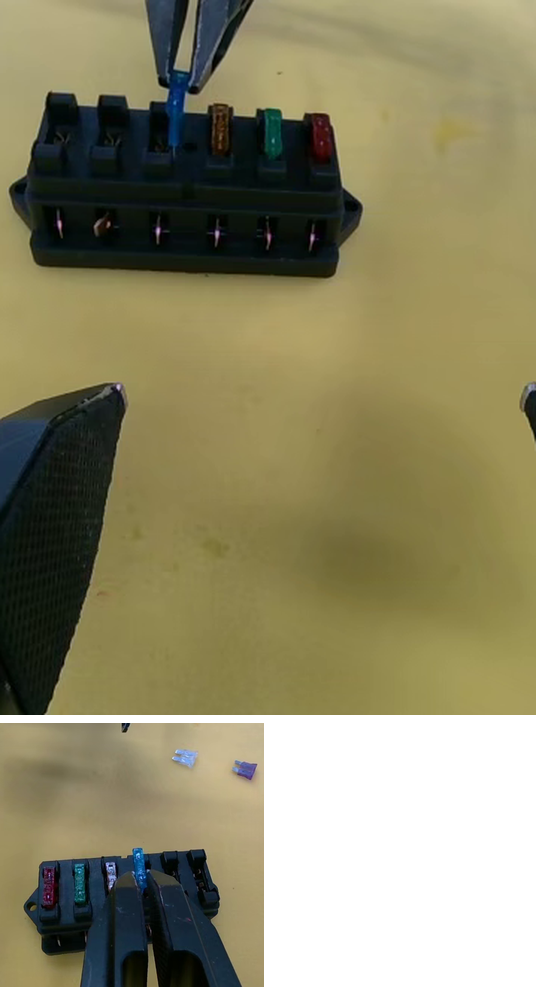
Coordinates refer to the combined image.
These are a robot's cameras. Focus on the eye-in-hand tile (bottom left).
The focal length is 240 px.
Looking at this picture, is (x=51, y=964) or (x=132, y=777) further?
(x=132, y=777)

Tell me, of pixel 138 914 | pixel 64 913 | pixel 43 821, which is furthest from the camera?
pixel 43 821

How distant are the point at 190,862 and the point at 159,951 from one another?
0.238 ft

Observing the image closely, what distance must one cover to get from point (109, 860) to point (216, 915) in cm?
6.9

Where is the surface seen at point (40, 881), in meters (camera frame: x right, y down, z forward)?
(-0.047, 0.014, 0.120)

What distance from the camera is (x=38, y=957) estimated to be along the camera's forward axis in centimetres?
12.0

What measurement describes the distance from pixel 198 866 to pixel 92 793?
94 mm

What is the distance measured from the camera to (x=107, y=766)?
0.626ft

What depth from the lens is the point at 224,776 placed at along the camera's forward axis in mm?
201

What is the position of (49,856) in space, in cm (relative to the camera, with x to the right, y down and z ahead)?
(-5.2, 0.1, 14.6)

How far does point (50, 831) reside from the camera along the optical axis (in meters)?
0.155

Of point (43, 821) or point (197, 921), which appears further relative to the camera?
point (43, 821)

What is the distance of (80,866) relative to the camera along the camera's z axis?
4.89 inches

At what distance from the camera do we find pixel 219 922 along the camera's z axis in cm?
13.7

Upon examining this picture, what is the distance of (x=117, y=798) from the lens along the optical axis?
17.5 centimetres

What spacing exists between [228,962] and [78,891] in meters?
0.077

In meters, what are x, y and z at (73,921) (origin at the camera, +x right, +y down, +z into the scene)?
(-0.028, 0.032, 0.113)

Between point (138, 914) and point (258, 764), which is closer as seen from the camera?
point (138, 914)

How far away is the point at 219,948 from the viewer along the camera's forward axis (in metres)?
0.063

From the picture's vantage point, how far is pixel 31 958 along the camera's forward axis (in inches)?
4.70

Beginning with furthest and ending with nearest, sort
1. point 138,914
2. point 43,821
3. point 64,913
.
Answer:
point 43,821 → point 64,913 → point 138,914

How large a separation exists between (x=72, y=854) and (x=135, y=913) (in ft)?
0.302

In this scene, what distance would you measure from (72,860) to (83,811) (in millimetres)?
50
